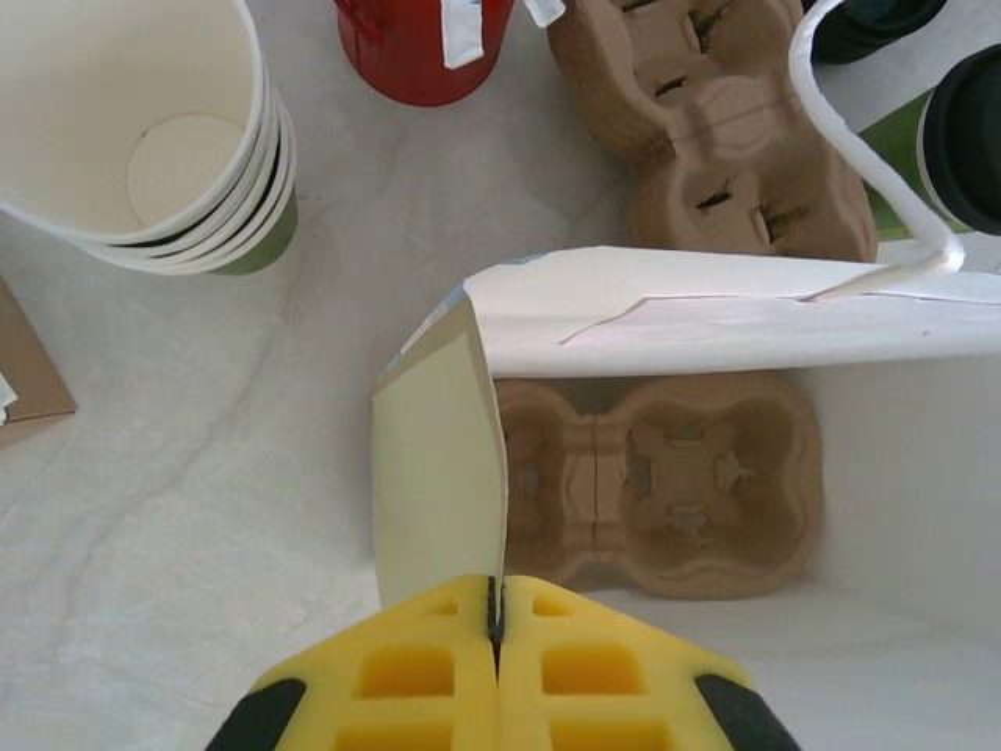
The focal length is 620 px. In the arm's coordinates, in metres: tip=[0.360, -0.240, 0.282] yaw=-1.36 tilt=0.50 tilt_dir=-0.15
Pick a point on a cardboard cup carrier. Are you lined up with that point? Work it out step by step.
Cardboard cup carrier: at (673, 485)
Where the gripper would land: (405, 444)
Error right in the image ≈ 0.147 m
Error up in the image ≈ -0.024 m
Image right, in the arm's axes = (cos(yaw), sin(yaw)) = (cos(-1.36), sin(-1.36)) = (0.209, -0.978)
Image up, in the arm's axes = (-sin(yaw), cos(yaw)) = (0.978, 0.209)
Move = error right · image right + error up · image up = 0.147 · (0.209, -0.978) + (-0.024) · (0.978, 0.209) = (0.007, -0.149) m
New position = tip + move = (0.360, -0.240) + (0.007, -0.149) = (0.367, -0.389) m
Length of the move = √(0.007² + (-0.149)²) = 0.149 m
Lined up (within 0.02 m)? 0.149 ≥ 0.02, so no
